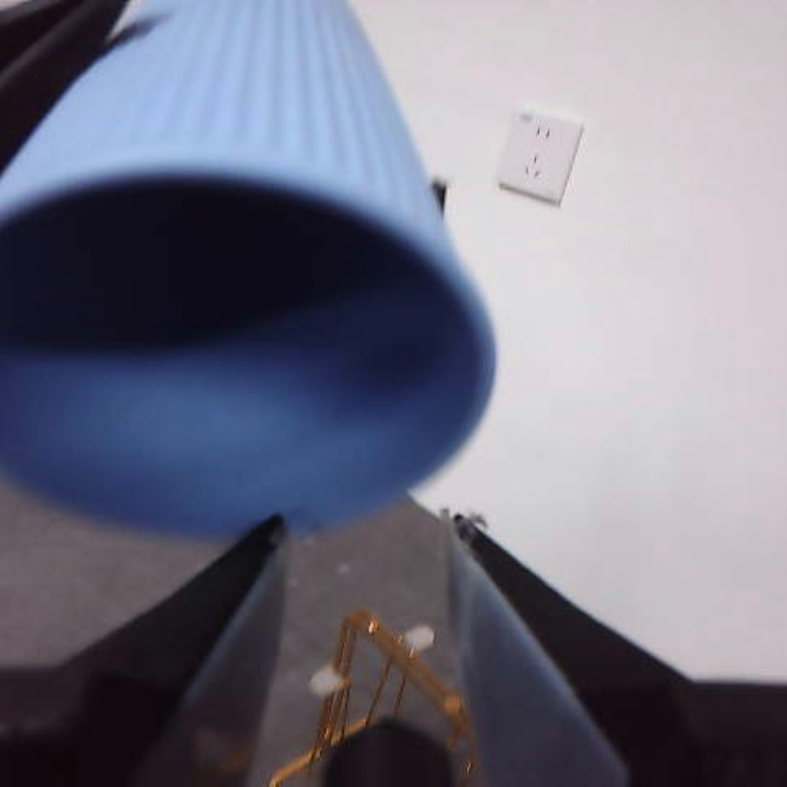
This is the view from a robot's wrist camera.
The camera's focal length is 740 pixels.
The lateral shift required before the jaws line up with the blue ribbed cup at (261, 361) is 0.025 m to the left.
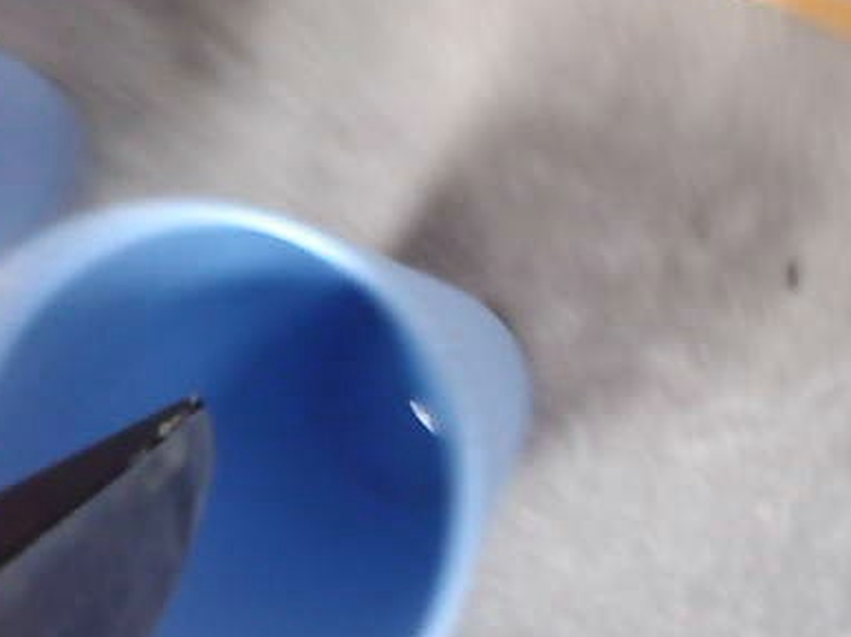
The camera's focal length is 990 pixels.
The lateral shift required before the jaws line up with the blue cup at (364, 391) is 0.046 m to the left.
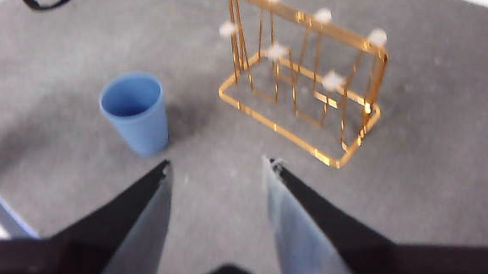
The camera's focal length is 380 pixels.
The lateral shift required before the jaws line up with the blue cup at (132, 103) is 0.134 m to the left.
